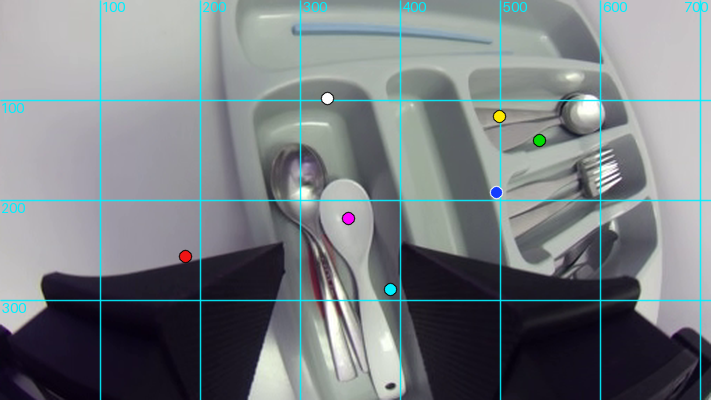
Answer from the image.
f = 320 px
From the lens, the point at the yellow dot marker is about 22.1 centimetres away.
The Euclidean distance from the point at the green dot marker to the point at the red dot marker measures 27.0 centimetres.
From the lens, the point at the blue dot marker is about 15.4 centimetres away.
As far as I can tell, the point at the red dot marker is 14.3 centimetres from the camera.
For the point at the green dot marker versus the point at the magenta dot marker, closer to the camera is the point at the magenta dot marker.
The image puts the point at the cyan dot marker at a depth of 16.6 centimetres.
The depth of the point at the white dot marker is 15.7 centimetres.
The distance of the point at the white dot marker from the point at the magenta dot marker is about 6.3 centimetres.
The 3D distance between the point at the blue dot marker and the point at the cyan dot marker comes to 7.5 centimetres.
